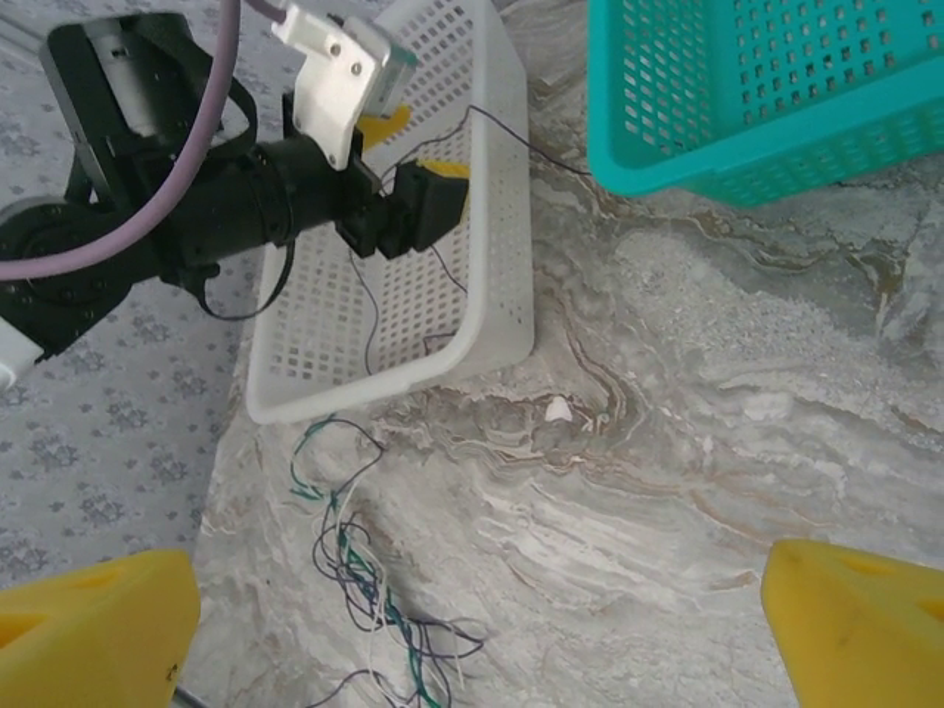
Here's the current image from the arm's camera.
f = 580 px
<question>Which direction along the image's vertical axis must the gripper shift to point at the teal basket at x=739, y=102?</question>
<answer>up</answer>
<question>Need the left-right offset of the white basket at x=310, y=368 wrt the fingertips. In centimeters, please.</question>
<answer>left: 14.3</answer>
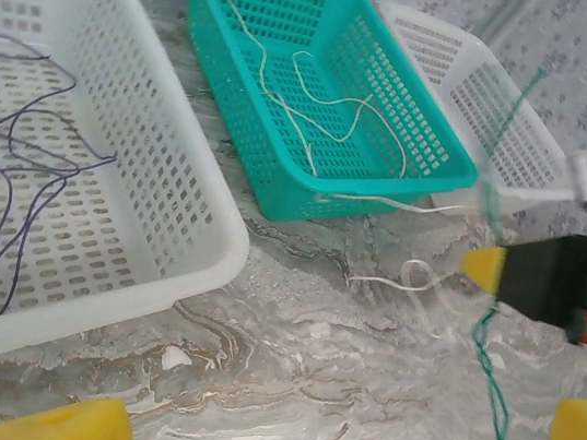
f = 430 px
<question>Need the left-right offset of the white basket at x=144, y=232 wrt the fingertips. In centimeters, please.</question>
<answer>left: 15.2</answer>
